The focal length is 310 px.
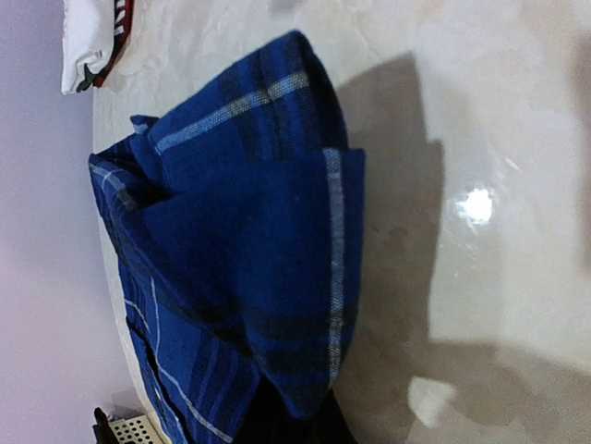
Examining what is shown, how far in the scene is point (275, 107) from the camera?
0.062 m

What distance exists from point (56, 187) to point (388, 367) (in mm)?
566

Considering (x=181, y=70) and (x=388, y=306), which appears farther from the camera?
(x=181, y=70)

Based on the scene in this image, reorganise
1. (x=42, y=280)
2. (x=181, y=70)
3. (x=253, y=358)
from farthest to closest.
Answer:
1. (x=42, y=280)
2. (x=181, y=70)
3. (x=253, y=358)

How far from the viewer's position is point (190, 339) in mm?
109

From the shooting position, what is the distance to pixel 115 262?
15.19 inches

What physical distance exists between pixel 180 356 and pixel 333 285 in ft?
0.290

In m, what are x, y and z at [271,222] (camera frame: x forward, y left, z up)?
(0.062, 0.004, -0.001)

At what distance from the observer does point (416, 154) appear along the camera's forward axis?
8.0 centimetres

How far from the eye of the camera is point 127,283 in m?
0.202

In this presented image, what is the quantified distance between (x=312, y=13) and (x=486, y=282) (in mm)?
104

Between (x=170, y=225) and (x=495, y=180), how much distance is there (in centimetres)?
8.4

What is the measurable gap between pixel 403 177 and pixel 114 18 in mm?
346

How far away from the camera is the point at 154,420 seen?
0.434m

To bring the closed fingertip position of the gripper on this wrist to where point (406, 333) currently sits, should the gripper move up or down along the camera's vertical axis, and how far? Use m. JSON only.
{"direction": "up", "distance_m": 0.017}

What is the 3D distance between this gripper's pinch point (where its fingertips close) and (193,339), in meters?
0.041

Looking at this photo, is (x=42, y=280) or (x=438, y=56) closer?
(x=438, y=56)

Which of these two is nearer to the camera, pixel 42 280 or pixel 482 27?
pixel 482 27

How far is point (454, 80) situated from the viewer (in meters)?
0.068

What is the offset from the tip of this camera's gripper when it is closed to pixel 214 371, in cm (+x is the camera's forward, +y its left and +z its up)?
(0.6, 2.8, -0.1)

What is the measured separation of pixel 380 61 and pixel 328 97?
3.5cm

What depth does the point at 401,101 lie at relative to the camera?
81 millimetres

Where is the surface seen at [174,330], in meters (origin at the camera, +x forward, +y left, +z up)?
(0.119, 0.049, -0.047)

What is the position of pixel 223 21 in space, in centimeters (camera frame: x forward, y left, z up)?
(13.8, 3.6, 10.1)

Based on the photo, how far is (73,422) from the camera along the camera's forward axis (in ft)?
1.414

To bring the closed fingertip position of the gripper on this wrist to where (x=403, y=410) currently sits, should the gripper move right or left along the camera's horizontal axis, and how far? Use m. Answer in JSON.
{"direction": "right", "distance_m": 0.038}

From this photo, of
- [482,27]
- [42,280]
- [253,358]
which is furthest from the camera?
[42,280]
